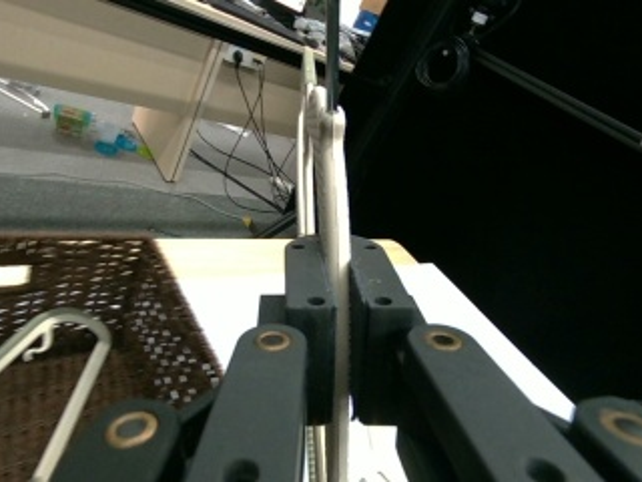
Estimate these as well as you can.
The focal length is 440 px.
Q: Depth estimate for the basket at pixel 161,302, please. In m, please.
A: Around 0.329 m
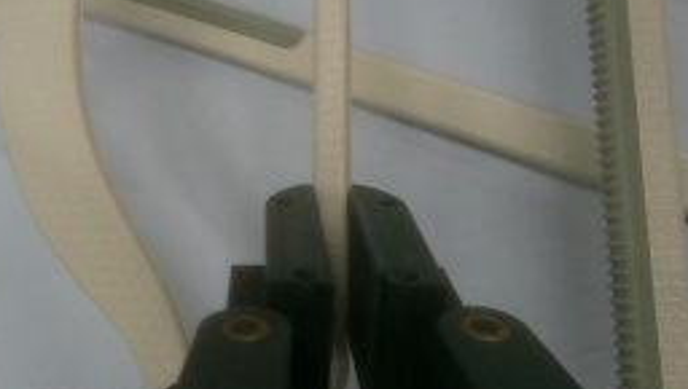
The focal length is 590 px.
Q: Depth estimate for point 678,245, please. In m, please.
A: Around 0.092 m
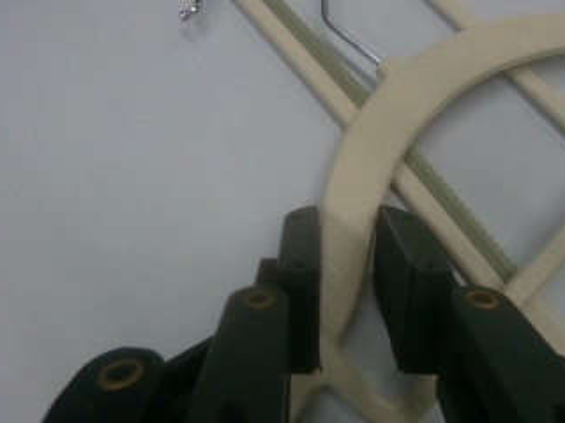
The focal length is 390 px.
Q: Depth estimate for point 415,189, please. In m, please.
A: Around 0.112 m
